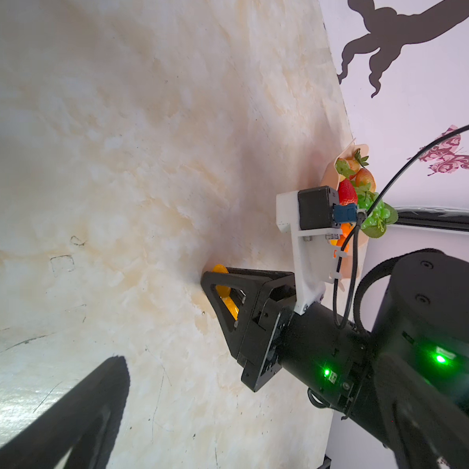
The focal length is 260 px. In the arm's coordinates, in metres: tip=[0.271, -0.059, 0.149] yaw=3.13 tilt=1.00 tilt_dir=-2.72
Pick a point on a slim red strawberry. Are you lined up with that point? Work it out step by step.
Slim red strawberry: pixel (346, 192)
Spot straight below the gripper: (80, 292)
Error right in the image ≈ 0.389 m
Error up in the image ≈ 0.060 m
Image right, in the arm's axes = (cos(yaw), sin(yaw)) = (cos(3.13), sin(3.13)) = (-1.000, 0.012)
Image up, in the arm's axes = (-sin(yaw), cos(yaw)) = (-0.012, -1.000)
Move = error right × image right + error up × image up = 0.389 × (-1.000, 0.012) + 0.060 × (-0.012, -1.000) = (-0.390, -0.055) m
New position = tip + move = (0.271, -0.059) + (-0.390, -0.055) = (-0.119, -0.114) m
Distance to move = √((-0.390)² + (-0.055)²) = 0.394 m
Lined up (within 0.02 m)? 0.394 ≥ 0.02, so no
